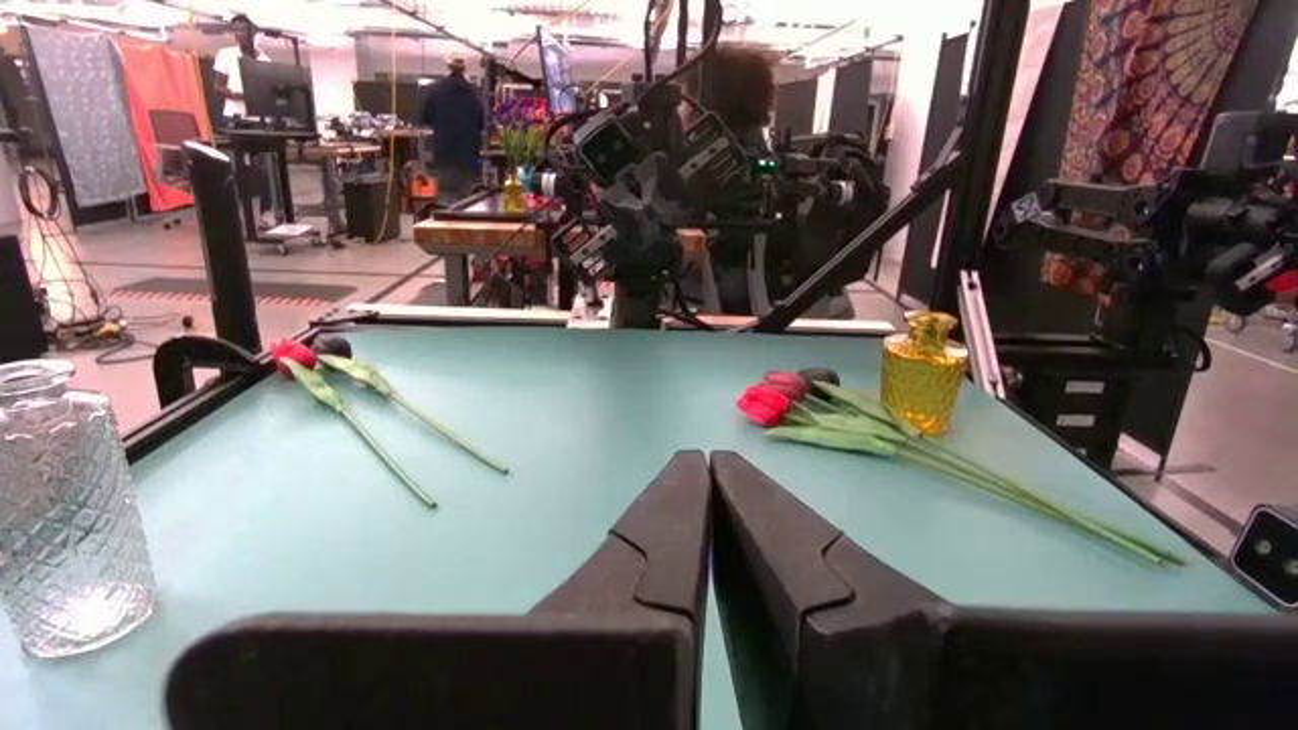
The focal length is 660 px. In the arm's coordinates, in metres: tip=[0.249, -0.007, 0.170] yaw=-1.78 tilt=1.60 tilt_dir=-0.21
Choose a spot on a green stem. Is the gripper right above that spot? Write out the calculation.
Green stem: at (390, 463)
Where the gripper would land: below the image
Gap right in the image: about -0.205 m
Gap up in the image: about 0.345 m
Image right, in the arm's axes = (cos(yaw), sin(yaw)) = (cos(-1.78), sin(-1.78)) = (-0.208, -0.978)
Image up, in the arm's axes = (-sin(yaw), cos(yaw)) = (0.978, -0.208)
Move = gap right * image right + gap up * image up = -0.205 * (-0.208, -0.978) + 0.345 * (0.978, -0.208) = (0.380, 0.129) m
Goal = tip + move = (0.249, -0.007) + (0.380, 0.129) = (0.629, 0.122) m
Distance to move = sqrt(0.380^2 + 0.129^2) = 0.401 m
Lined up (within 0.02 m)? 0.401 >= 0.02, so no
